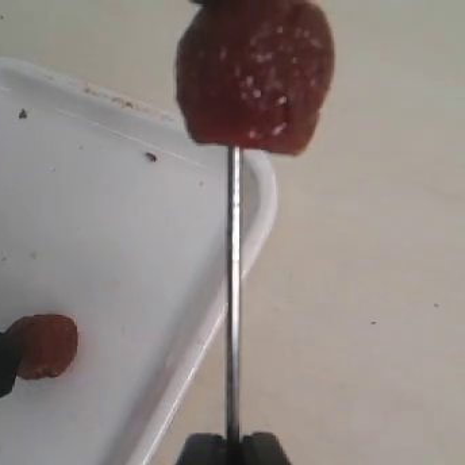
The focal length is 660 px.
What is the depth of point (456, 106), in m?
0.232
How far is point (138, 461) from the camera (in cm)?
23.3
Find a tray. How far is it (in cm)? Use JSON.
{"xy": [68, 199], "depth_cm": 28.9}
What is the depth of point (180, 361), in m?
0.239
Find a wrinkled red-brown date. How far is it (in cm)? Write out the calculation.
Location: (253, 70)
Edges: (176, 77), (331, 77)
Apparent size = 331 - 176 = 155 px
Physical size ≈ 2.3 cm
Depth = focal length × physical size / apparent size = 660 × 2.3 / 155 = 9.8 cm
